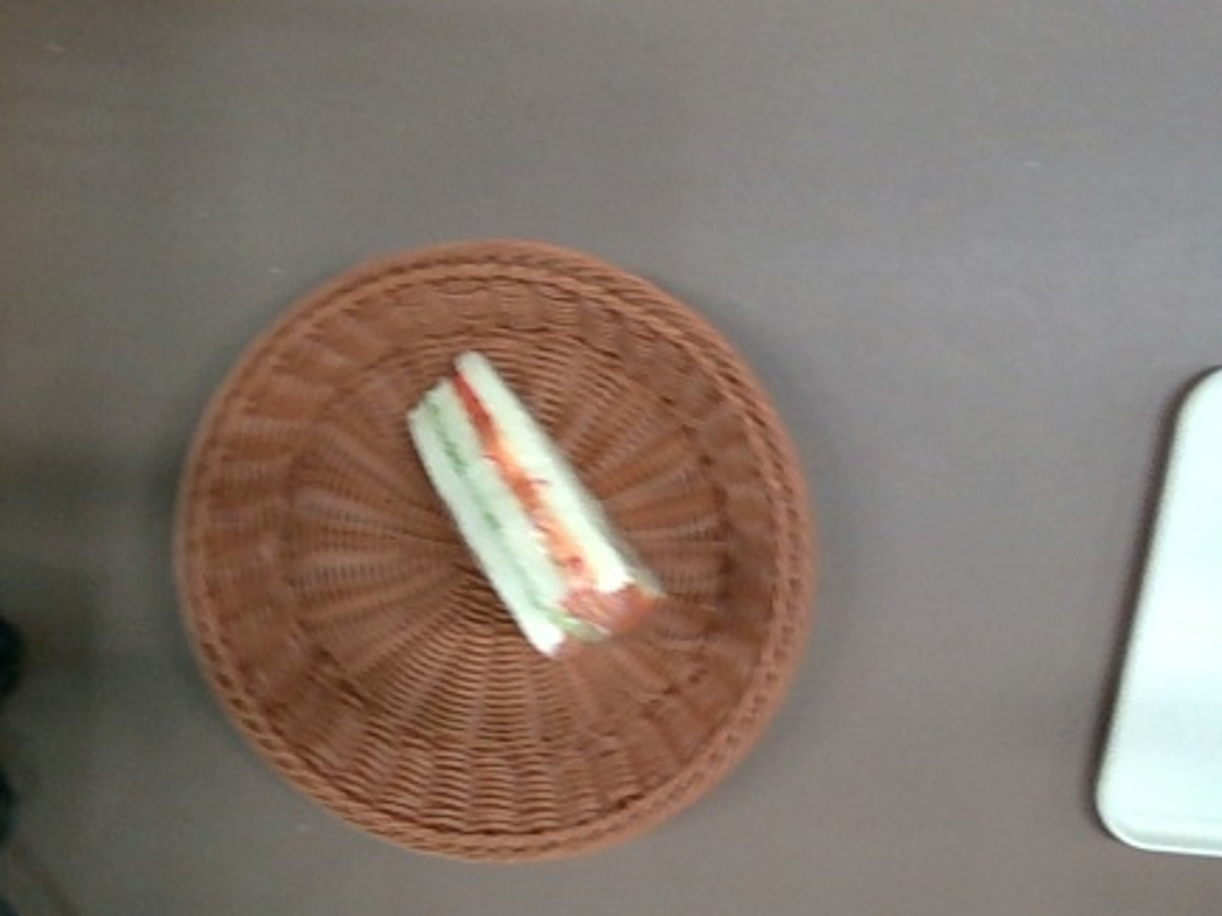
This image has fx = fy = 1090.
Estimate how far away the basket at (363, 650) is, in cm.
49.9
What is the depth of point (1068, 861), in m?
0.608
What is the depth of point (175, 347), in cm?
53.4
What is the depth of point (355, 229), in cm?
52.6
